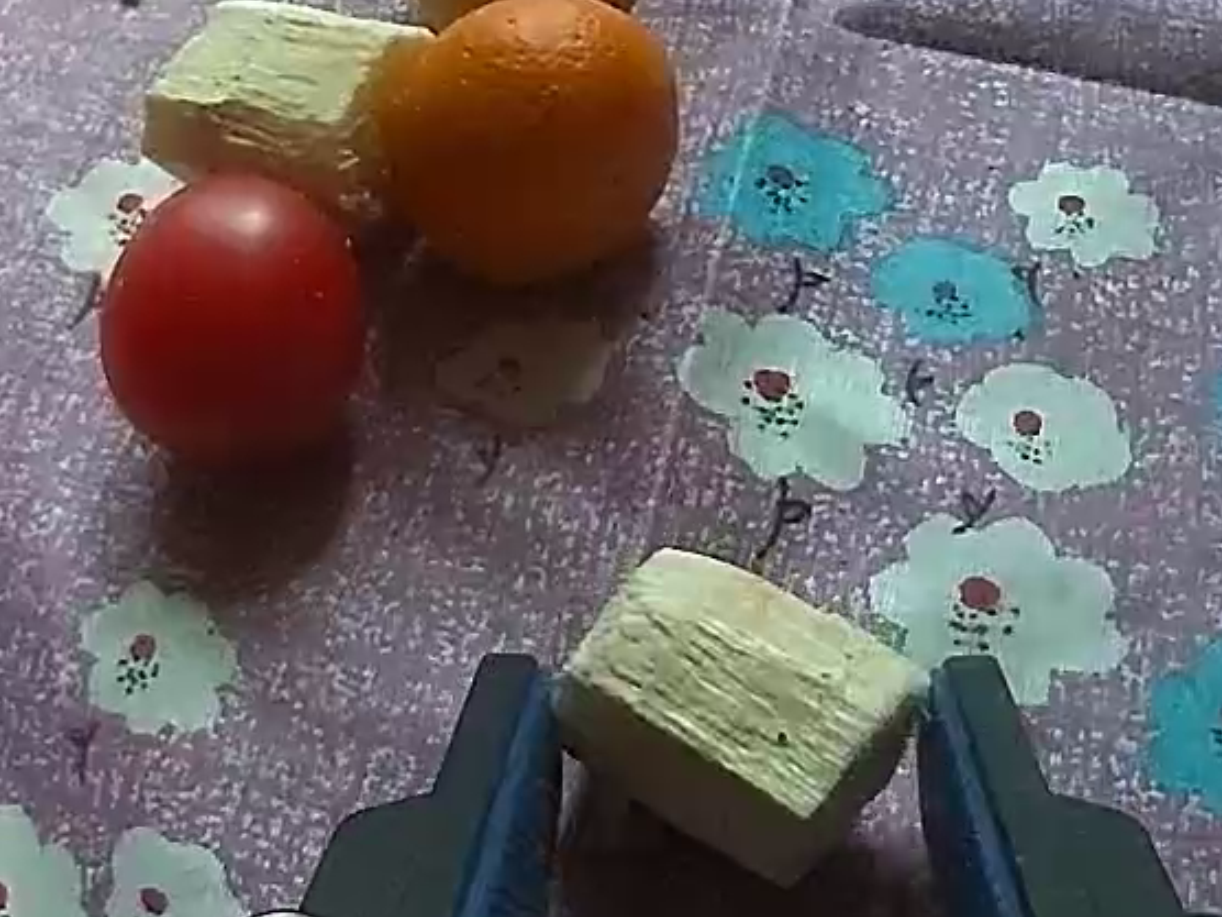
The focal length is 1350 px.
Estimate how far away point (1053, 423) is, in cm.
15.9
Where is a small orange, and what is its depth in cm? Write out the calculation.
Pixel: (532, 113)
Edges: (389, 185), (674, 89)
Size in the image = √((674 − 389)² + (185 − 89)²) = 301 px
Actual size ≈ 3.6 cm
Distance = focal length × actual size / size in the image = 1350 × 3.6 / 301 = 16.1 cm
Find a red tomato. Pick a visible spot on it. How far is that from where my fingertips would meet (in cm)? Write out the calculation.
Where the fingertips would meet: at (734, 718), depth ≈ 12.9 cm
Red tomato: at (227, 313), depth ≈ 14.0 cm
Forward = object depth − fingertip depth = 14.0 − 12.9 = 1.1 cm
Right of the fingertips ≈ -5.5 cm
Down from the fingertips ≈ -4.0 cm
Total distance = √(forward² + right² + down²) = √(1.1² + (-5.5)² + (-4.0)²) = 6.9 cm
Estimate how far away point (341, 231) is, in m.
0.16
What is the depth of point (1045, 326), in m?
0.17
